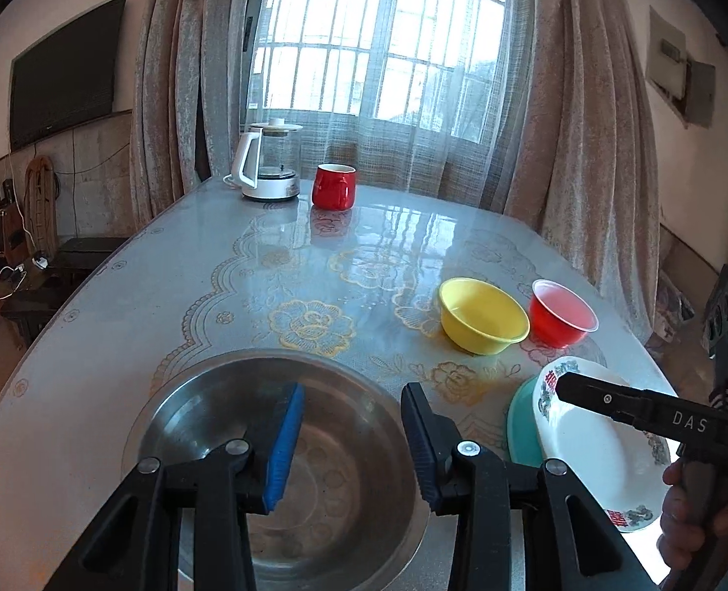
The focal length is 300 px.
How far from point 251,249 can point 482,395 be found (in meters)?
0.369

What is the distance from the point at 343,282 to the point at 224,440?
0.834ft

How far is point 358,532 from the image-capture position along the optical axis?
0.147 meters

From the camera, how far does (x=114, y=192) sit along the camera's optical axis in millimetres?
995

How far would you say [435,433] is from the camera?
0.084 m

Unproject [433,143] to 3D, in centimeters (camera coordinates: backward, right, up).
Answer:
(-101.4, 26.3, 57.0)

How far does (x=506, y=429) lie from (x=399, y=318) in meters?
0.175

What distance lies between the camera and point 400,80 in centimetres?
95.4

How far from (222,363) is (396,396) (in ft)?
0.492

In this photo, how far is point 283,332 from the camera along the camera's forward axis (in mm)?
298

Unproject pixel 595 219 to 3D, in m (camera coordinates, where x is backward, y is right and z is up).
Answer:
(-0.824, 0.830, 0.278)

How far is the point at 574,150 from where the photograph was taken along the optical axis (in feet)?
2.478

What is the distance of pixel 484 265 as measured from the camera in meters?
0.524

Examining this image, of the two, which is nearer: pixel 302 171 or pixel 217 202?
pixel 217 202

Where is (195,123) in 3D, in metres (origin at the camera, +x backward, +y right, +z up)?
(-0.763, -0.543, 0.575)

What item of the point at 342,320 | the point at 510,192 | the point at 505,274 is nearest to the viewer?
the point at 342,320

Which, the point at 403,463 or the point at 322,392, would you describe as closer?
the point at 403,463

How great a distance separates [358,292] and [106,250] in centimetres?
129.6

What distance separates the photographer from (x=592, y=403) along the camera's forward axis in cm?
12.9

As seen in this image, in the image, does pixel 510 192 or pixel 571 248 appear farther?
pixel 510 192

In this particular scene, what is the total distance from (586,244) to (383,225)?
814mm

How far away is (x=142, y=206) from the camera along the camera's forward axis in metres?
0.980

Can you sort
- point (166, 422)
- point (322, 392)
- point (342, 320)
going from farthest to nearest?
point (342, 320), point (322, 392), point (166, 422)
